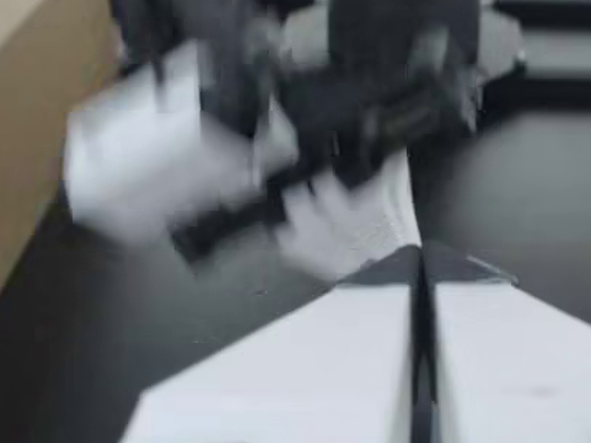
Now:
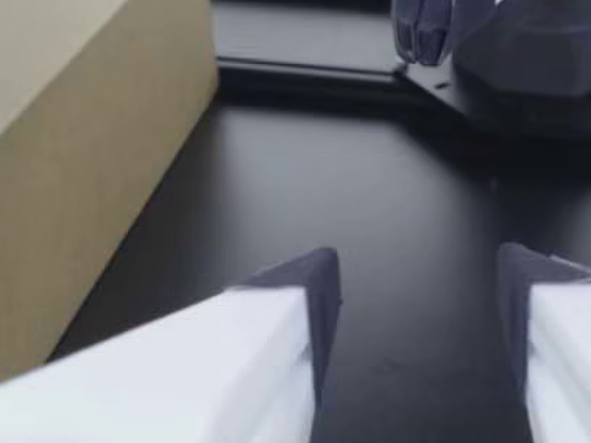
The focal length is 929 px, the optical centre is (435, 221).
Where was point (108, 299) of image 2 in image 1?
[42, 257]
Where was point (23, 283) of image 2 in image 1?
out of view
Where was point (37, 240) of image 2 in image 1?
out of view
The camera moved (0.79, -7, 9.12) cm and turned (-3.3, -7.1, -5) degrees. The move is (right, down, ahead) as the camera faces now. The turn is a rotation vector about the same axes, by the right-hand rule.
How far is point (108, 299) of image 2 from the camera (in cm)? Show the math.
In image 1: (42, 257)
Lens distortion: small
Corrected for the turn = (42, 257) rotated by (3.3, 7.1, 5) degrees = (172, 175)
Shift in y = 175 - 299 = -124 px
Pixels from centre = 175 - 221 = -46 px
Depth = (focal length * move down - pixels from centre * move ahead) / shift = (929 * (-7) - (-46) * 9.12) / (-124) = (-6503 - (-419.52)) / (-124) = -6083.48 / (-124) = 49.1 cm
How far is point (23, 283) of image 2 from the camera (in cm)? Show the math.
In image 1: out of view, so can't triangulate
Depth by eye: about 42.2 cm
